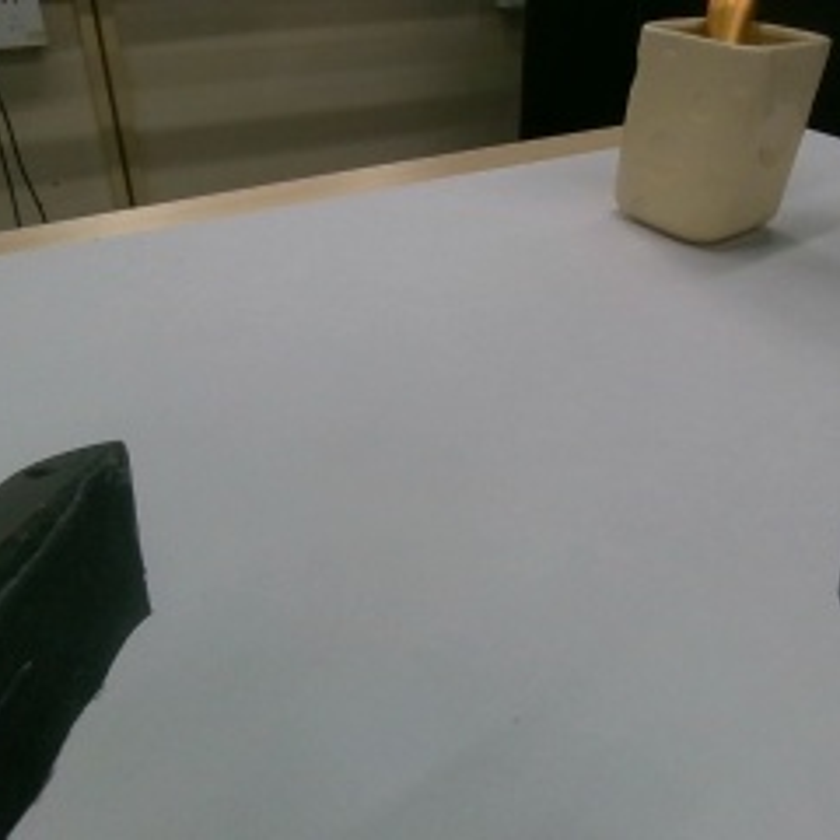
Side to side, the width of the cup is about 9.5 cm.
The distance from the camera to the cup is 39.4 cm.
